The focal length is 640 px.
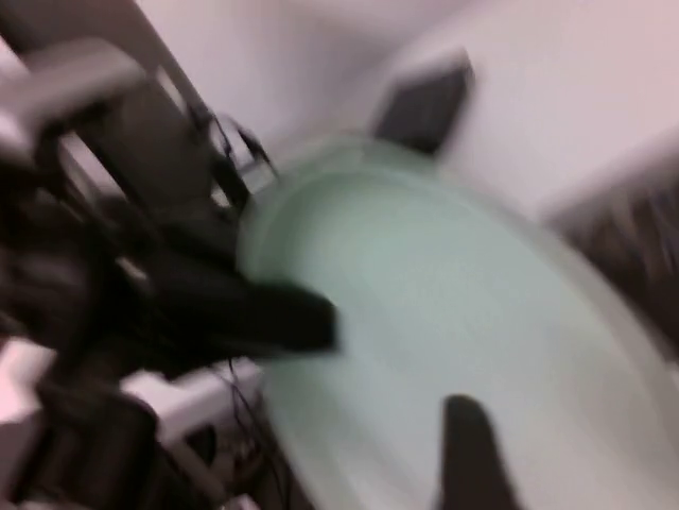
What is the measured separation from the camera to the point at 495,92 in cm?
77.9

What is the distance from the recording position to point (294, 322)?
0.247m

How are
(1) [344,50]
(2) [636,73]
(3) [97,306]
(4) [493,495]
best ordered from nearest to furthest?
(4) [493,495] < (3) [97,306] < (2) [636,73] < (1) [344,50]

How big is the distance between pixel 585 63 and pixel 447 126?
6.47 inches

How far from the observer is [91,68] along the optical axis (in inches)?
10.99

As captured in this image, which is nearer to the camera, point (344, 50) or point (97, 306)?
point (97, 306)

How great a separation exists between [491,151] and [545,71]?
0.455 ft

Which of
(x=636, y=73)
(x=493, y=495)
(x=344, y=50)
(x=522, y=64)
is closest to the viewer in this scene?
(x=493, y=495)

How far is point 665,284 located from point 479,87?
346 millimetres

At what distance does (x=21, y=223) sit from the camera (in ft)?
0.876

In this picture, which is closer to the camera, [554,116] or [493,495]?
[493,495]

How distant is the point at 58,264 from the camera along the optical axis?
0.246 m

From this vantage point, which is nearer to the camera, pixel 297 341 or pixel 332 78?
pixel 297 341

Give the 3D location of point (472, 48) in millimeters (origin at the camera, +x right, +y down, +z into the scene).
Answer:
(187, -305, 897)

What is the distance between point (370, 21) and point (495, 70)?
22.2 cm

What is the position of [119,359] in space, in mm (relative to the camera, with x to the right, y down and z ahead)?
(-84, 35, 251)

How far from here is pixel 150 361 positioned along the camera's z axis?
0.260m

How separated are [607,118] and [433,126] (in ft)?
0.662

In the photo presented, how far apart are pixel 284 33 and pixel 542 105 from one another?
400 mm

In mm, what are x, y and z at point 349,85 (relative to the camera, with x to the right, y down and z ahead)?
(18, -279, 980)

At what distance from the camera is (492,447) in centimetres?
9.6

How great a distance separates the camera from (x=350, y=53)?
0.960 m

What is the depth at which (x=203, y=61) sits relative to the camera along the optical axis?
92.3 centimetres
